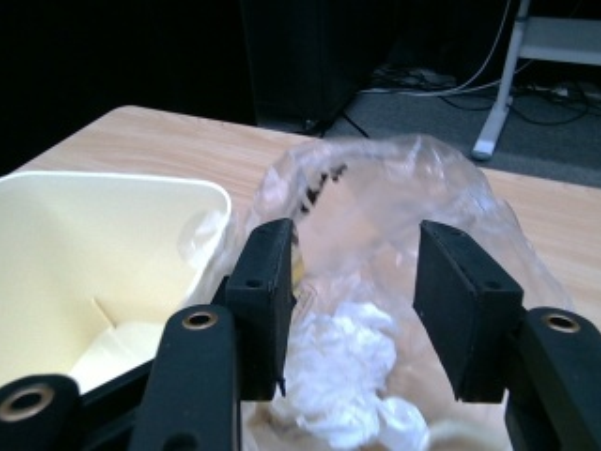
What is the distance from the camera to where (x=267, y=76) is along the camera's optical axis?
154.7cm

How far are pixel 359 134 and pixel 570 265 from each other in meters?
1.444

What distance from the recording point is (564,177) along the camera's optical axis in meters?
1.356

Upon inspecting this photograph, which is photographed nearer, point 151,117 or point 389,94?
point 151,117

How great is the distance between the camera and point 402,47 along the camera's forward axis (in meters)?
2.031

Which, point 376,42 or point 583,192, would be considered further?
point 376,42

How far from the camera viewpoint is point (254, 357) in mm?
75

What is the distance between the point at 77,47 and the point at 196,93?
1.316ft

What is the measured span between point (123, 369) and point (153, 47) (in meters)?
1.381

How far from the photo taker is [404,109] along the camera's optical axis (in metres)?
1.816

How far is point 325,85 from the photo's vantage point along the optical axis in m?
1.539

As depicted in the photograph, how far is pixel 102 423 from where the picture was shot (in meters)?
0.061

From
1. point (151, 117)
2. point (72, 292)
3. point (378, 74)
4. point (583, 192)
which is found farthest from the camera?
point (378, 74)

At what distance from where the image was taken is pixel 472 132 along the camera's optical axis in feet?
5.333

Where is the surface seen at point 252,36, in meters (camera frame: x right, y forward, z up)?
(-0.168, 1.451, 0.669)

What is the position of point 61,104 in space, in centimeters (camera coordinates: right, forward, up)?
(-78.5, 137.2, 39.9)

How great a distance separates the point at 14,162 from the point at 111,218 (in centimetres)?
132.5

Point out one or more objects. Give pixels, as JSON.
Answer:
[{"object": "clear plastic bag", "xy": [365, 215]}]
